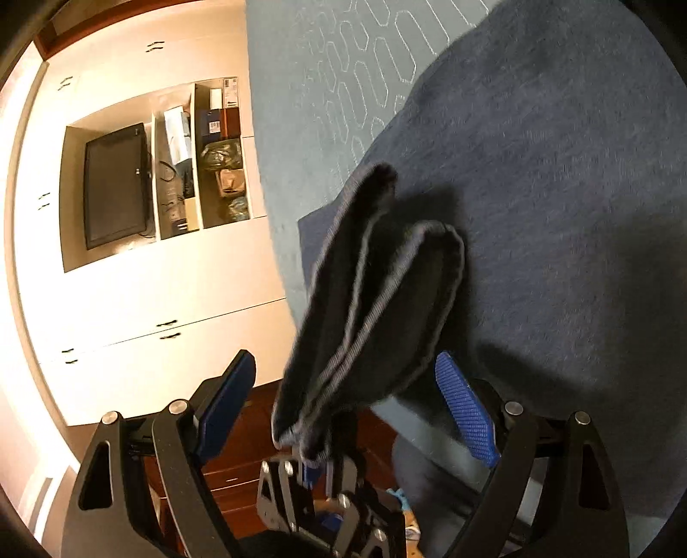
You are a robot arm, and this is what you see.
I want to know how far the point at (x=141, y=263) is from the camera. A rough figure will do.
Answer: 1.1 m
between the point at (x=226, y=130) and the point at (x=558, y=160) which is further from camera
Answer: the point at (x=226, y=130)
what is distance of the point at (x=284, y=67) to the camera
A rough figure will do.
Answer: 0.3 m
Estimate the distance from the camera to the point at (x=250, y=177). A rough figure will do.
Answer: 1.4 m
